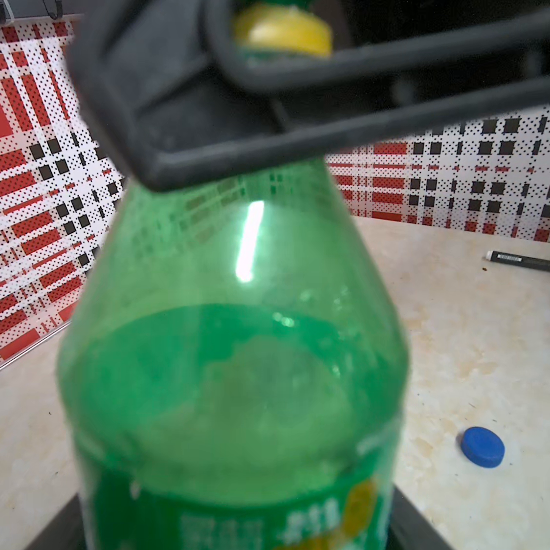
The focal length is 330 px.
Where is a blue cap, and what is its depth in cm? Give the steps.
Position in the image: (482, 447)
Endpoints: (474, 463), (490, 431)
Apparent span = √((490 - 474)² + (463 - 431)²) = 36 px
Physical span ≈ 3.4 cm
Depth = focal length · physical span / apparent span = 330 · 3.4 / 36 = 31.2 cm
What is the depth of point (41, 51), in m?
0.525
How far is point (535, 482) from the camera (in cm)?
29.1
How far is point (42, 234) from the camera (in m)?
0.605
